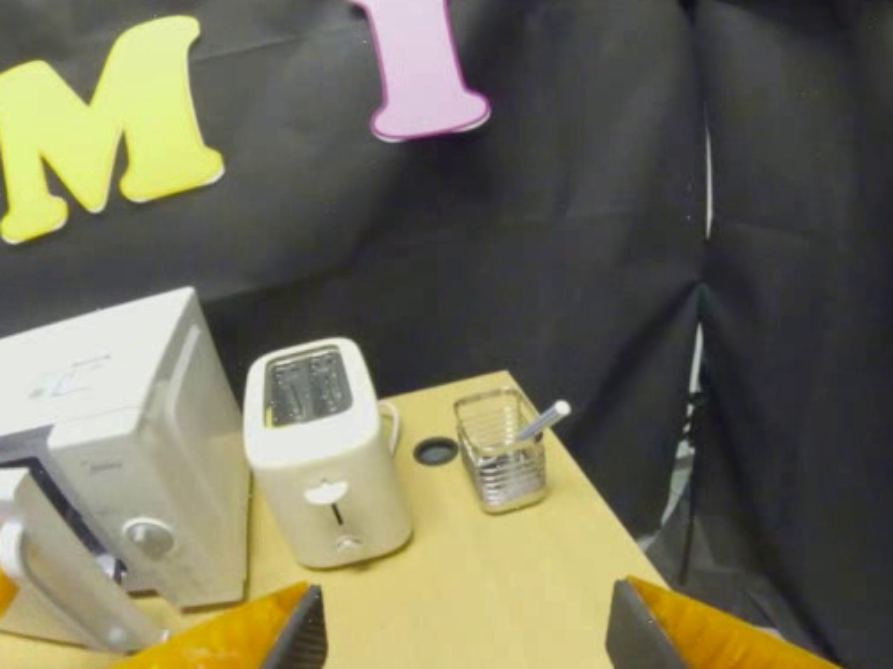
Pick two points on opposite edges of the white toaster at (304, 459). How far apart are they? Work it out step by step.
Physical span ≈ 12.6 cm
Edges: (252, 473), (389, 438)
Apparent span = sqrt((389 - 252)^2 + (473 - 438)^2) = 141 px
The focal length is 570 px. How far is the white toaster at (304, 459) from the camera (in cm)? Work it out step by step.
Distance from the camera = focal length * physical span / apparent span = 570 * 12.6 / 141 = 50.9 cm
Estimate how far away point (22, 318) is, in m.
0.696
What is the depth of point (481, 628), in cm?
45.0
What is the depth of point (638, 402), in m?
1.074
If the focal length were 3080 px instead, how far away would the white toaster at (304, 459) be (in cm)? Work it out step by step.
Distance from the camera = focal length * physical span / apparent span = 3080 * 12.6 / 141 = 275.2 cm
